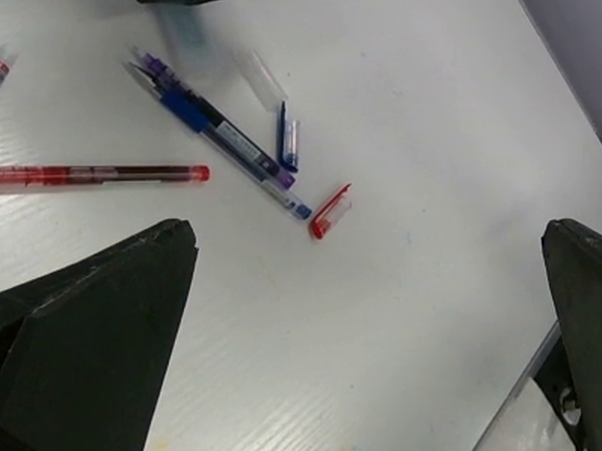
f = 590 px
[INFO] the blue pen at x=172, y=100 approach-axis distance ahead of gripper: 16.0 centimetres
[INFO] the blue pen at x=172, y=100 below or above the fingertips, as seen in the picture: above
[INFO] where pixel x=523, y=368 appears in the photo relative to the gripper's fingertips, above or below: below
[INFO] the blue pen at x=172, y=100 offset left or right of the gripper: 11.8 centimetres to the left
